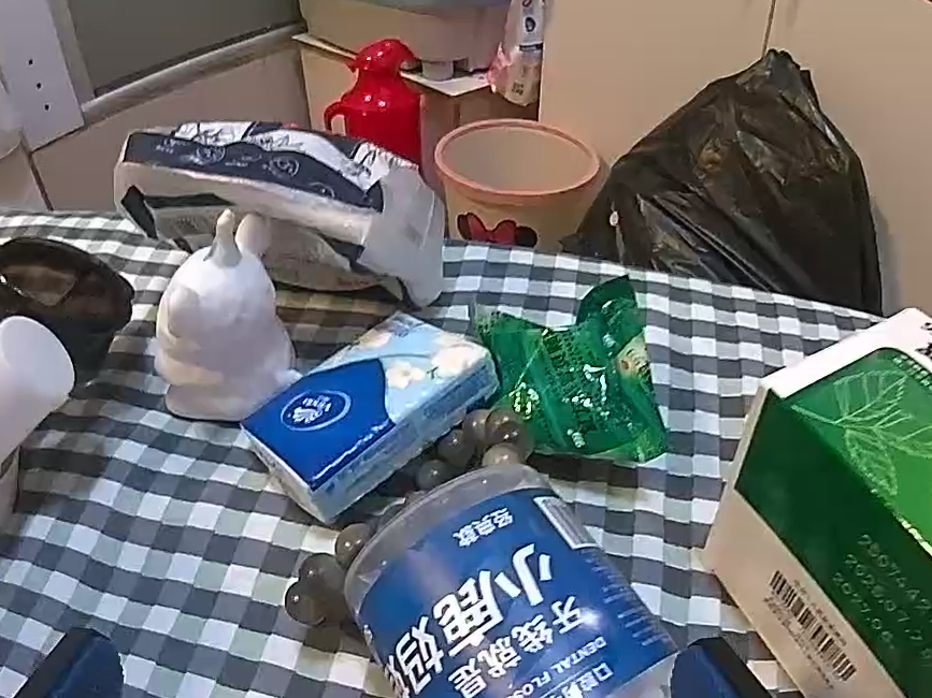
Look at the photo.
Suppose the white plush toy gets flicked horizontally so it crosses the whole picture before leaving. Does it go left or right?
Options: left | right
right
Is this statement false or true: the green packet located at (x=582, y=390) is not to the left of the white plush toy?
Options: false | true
true
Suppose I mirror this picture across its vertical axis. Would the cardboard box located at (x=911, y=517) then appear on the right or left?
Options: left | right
left
